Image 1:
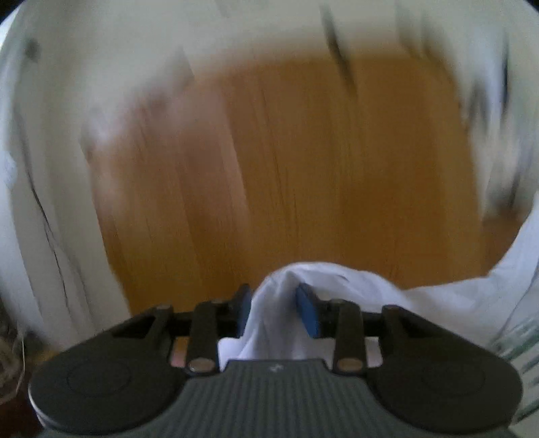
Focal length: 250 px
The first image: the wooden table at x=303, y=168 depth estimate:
390 mm.
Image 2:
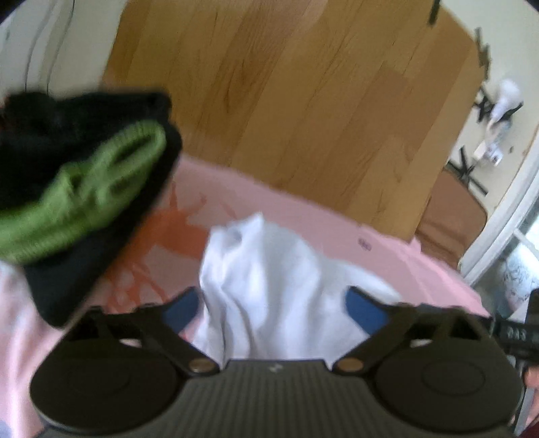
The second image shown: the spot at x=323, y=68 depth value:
334 mm.
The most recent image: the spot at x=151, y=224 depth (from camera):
229 mm.
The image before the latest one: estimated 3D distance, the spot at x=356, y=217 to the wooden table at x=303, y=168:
117 mm.
